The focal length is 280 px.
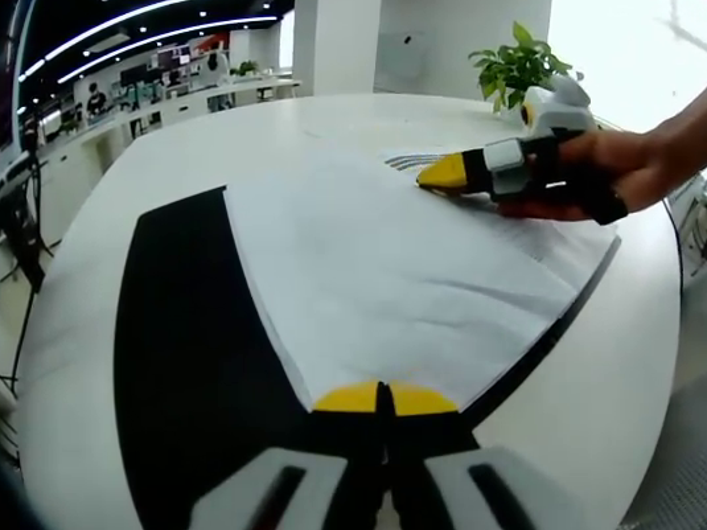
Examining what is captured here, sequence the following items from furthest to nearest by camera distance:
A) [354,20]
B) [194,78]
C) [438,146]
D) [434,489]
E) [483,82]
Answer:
[194,78]
[354,20]
[483,82]
[438,146]
[434,489]

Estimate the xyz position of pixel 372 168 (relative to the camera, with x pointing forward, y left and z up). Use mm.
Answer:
(307, -20, 111)

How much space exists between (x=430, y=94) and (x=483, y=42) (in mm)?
900

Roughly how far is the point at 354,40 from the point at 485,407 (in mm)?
3114

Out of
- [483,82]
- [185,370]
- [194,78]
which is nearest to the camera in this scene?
[185,370]

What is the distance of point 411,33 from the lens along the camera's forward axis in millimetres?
2341

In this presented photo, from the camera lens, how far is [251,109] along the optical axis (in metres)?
0.748

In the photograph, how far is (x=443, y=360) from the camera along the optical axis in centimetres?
13.0

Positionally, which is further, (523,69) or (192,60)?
(192,60)

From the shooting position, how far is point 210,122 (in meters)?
0.641

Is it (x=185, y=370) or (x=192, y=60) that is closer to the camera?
(x=185, y=370)

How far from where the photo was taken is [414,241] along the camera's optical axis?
203 millimetres

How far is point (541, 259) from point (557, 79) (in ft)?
0.573

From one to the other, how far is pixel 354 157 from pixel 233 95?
4.588m

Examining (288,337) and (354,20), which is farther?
(354,20)

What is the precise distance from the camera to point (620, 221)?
10.42 inches

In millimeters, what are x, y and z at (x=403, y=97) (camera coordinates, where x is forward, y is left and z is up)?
(987, -193, 694)

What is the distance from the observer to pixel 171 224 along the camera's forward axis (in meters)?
0.234

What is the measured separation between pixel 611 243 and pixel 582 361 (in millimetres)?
168

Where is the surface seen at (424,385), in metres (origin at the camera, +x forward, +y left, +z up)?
(0.121, -0.033, -0.058)

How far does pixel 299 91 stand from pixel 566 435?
3.225m

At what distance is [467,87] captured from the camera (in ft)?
7.230

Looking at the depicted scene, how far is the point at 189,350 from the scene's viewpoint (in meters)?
0.134
